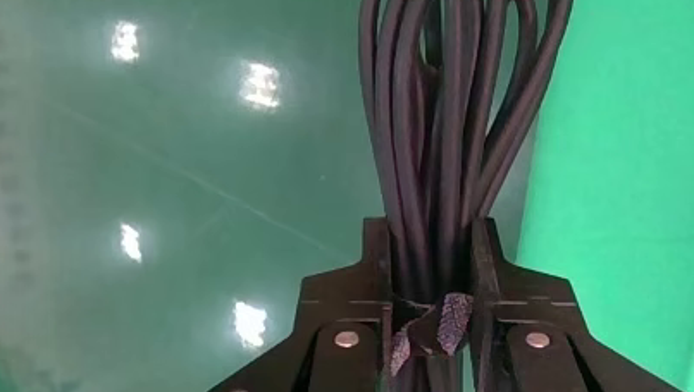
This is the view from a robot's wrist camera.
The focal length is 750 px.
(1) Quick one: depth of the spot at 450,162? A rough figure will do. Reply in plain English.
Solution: The estimated depth of the spot at 450,162 from the camera is 0.15 meters.
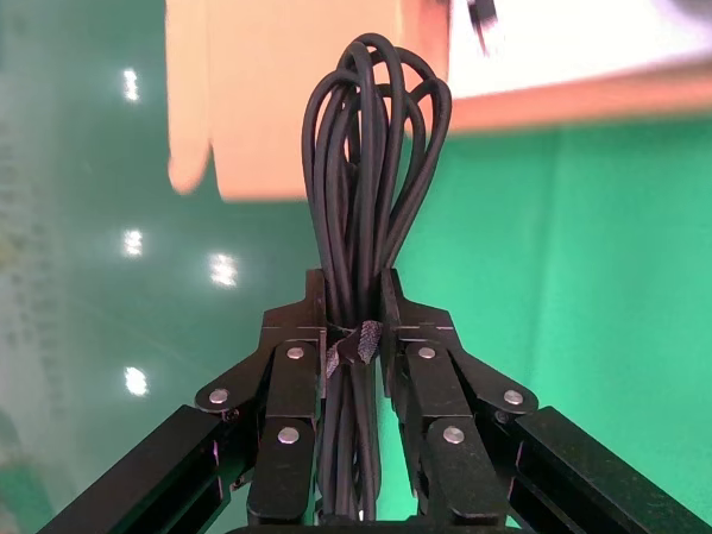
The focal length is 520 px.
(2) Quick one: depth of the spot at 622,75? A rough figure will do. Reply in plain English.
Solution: The estimated depth of the spot at 622,75 from the camera is 0.27 meters.
